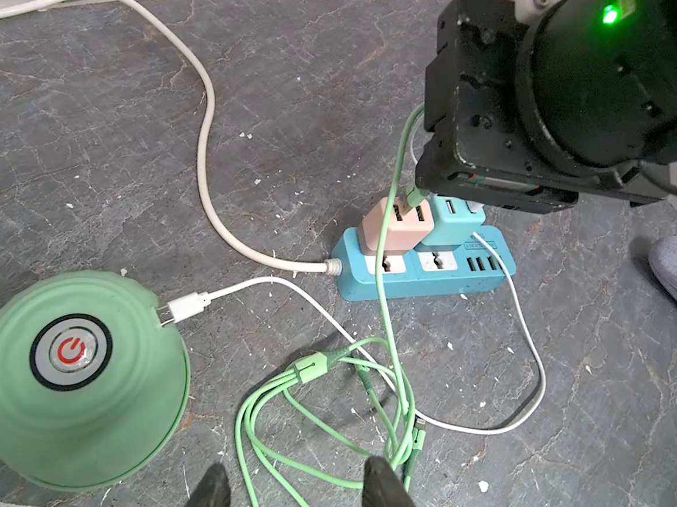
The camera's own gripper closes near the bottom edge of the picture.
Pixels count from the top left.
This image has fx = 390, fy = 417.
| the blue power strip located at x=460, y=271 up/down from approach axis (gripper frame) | Down 6.8 centimeters. |
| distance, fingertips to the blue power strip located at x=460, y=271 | 27.9 centimeters. |
